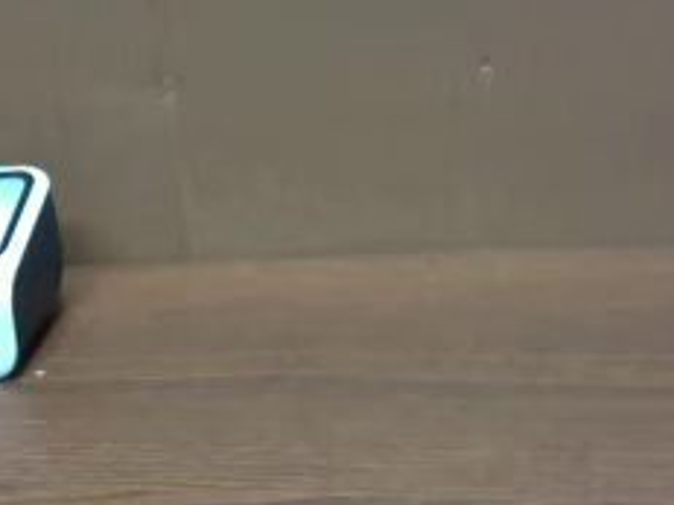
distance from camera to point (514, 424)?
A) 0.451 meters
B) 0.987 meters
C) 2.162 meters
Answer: A
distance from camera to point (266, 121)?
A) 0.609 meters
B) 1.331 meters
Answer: A
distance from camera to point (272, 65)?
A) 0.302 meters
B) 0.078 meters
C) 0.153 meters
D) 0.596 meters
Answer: D
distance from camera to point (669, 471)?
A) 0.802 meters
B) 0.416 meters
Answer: B
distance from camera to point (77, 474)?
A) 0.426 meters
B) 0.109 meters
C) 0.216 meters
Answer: A
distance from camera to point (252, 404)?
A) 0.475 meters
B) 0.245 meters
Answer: A
